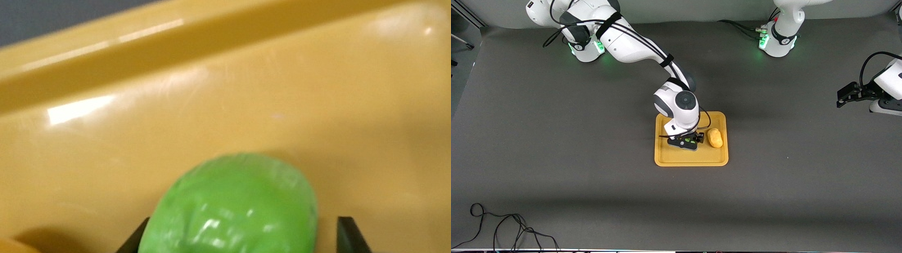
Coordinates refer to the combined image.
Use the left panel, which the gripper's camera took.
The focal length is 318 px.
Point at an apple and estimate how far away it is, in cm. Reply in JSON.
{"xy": [228, 239], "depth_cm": 10.7}
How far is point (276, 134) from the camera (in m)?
0.169
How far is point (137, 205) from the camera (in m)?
0.172
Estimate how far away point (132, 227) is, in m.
0.173
